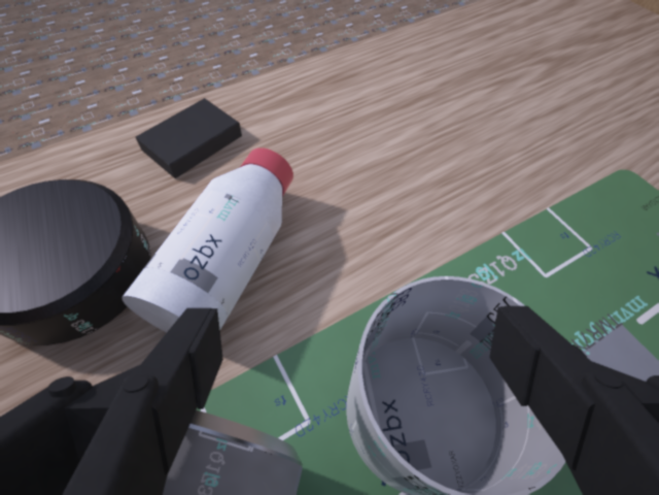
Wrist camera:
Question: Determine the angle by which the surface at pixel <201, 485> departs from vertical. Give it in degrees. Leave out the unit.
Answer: 63

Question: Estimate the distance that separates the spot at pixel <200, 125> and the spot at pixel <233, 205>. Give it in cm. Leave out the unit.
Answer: 10.7

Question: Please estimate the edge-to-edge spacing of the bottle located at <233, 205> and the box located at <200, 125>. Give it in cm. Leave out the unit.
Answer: 4.2

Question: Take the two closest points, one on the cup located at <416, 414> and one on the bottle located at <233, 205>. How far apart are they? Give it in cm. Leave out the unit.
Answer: 6.5

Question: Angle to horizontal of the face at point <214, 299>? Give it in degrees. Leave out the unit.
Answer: 58

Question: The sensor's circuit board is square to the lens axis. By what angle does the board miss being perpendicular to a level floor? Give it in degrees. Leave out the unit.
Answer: 57

